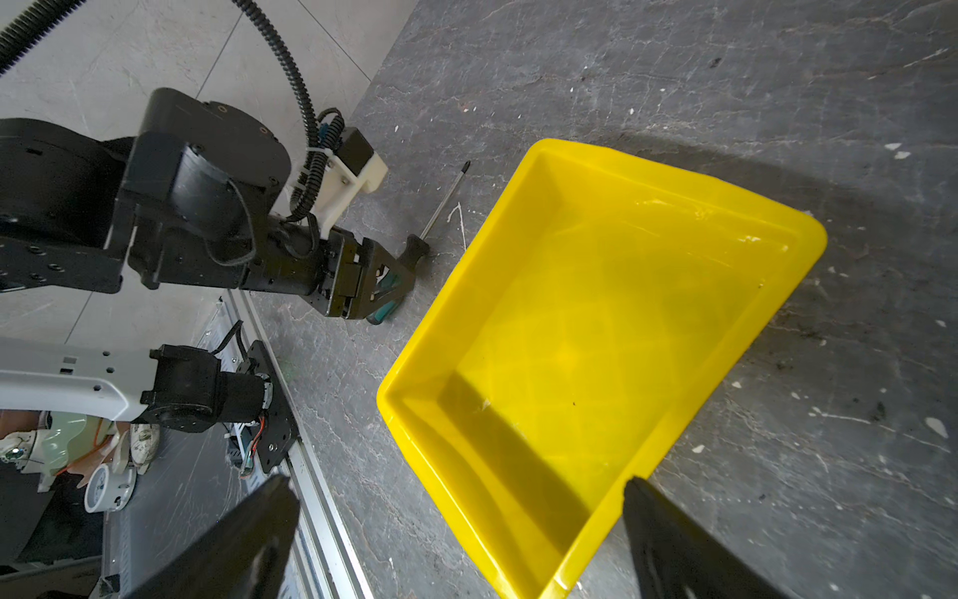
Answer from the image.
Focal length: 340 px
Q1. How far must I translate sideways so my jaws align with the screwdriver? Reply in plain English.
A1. That's 1.8 inches to the left.

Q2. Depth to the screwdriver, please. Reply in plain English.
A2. 15.5 inches from the camera.

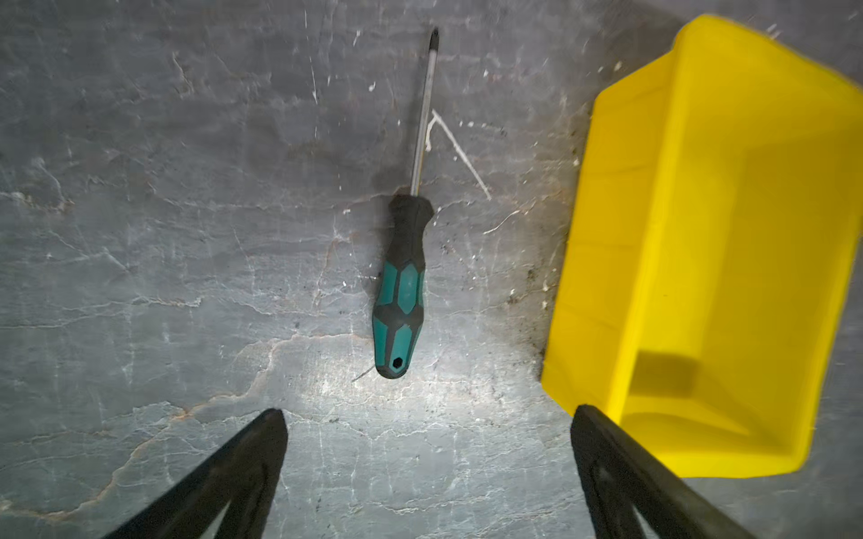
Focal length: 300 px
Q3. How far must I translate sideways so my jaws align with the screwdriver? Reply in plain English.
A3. That's 0.7 inches to the left.

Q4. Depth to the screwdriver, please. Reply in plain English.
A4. 7.1 inches from the camera.

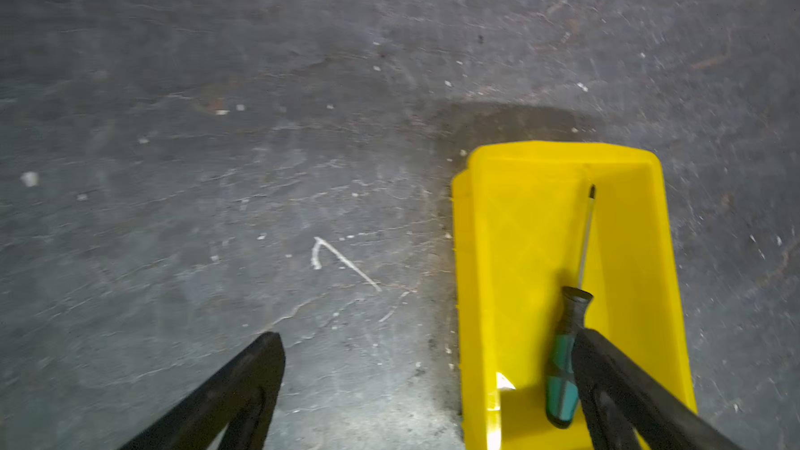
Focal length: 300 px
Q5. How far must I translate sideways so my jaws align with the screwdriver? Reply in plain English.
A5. That's 4.6 inches to the right.

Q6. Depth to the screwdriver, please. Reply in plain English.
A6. 10.1 inches from the camera.

